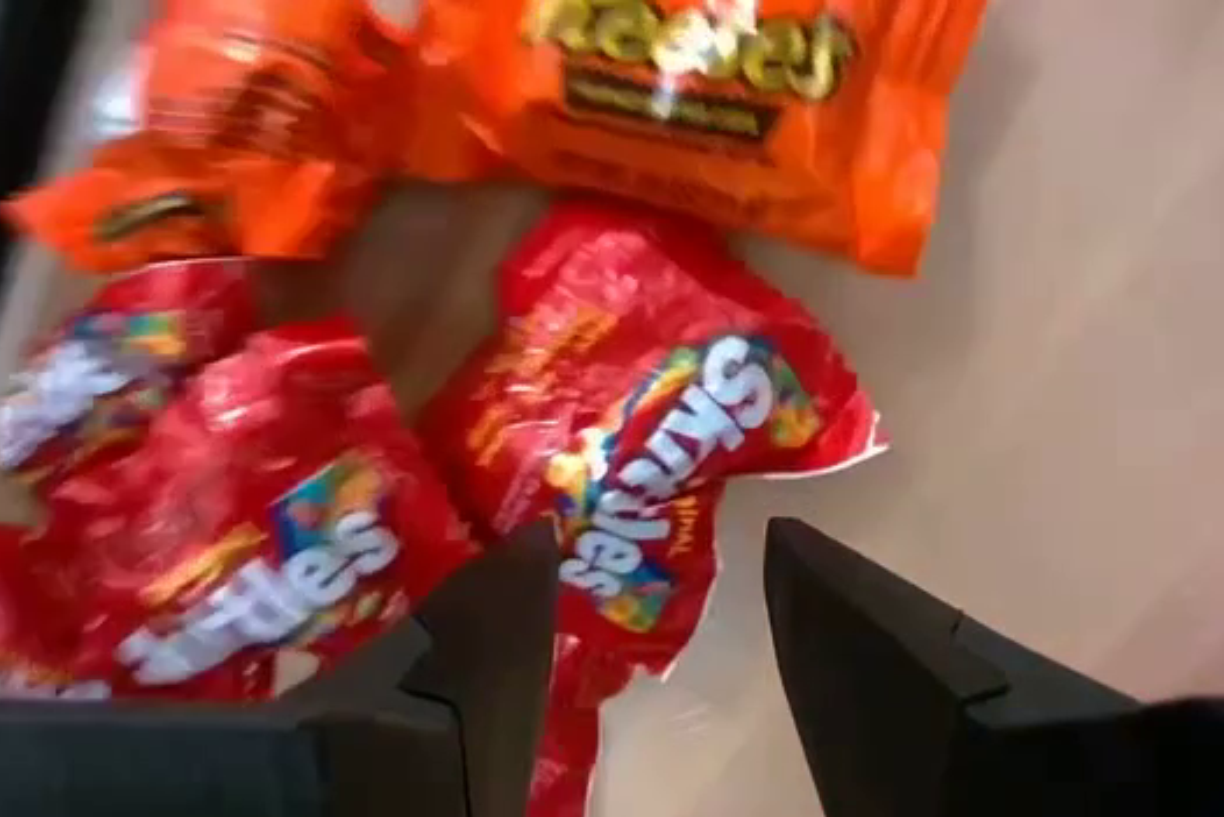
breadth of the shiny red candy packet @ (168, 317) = 2 cm
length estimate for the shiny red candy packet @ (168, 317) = 5 cm
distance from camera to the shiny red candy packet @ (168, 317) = 12 cm
